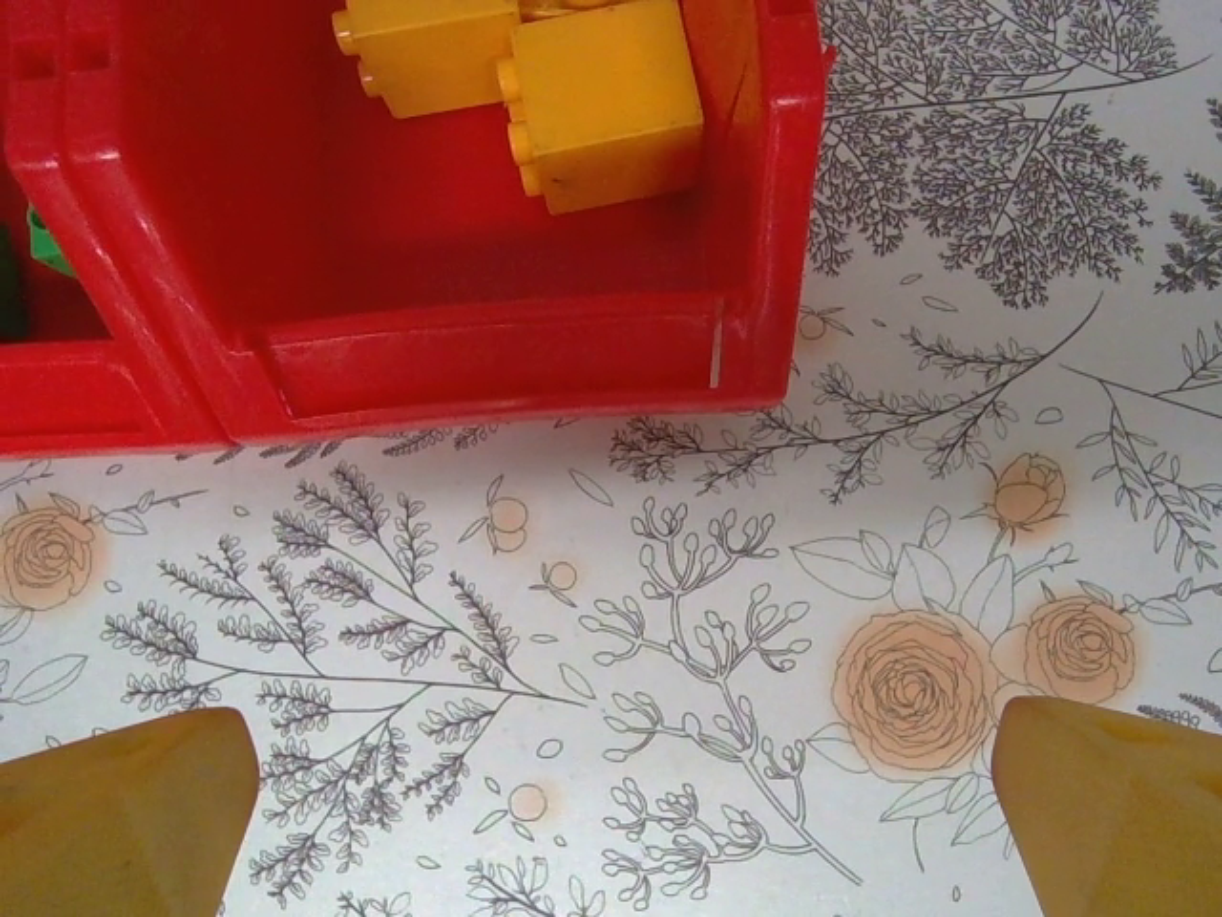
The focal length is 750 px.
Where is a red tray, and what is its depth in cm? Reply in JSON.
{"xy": [478, 363], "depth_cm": 15.2}
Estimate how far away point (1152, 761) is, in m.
0.073
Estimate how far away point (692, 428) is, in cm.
18.8
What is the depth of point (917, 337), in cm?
18.9
